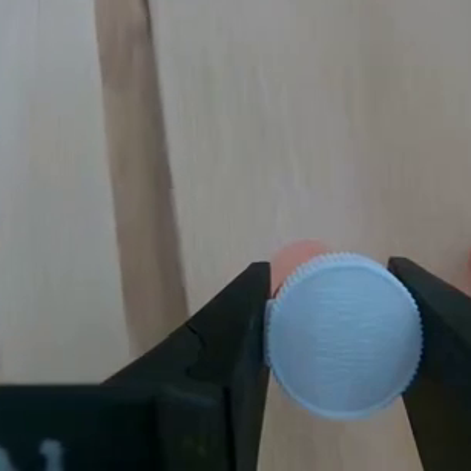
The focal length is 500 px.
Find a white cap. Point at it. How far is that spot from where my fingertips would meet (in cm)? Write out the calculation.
Where the fingertips would meet: at (326, 282), depth ≈ 10.9 cm
White cap: at (344, 319), depth ≈ 8.2 cm
Ahead = object depth - fingertip depth = 8.2 - 10.9 = -2.7 cm
Right of the fingertips ≈ 0.0 cm
Down from the fingertips ≈ 0.2 cm
Straight-line distance = √(ahead² + right² + down²) = √((-2.7)² + 0.0² + 0.2²) = 2.7 cm
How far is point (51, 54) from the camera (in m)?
0.210
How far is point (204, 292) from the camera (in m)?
0.146
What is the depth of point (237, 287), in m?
0.090
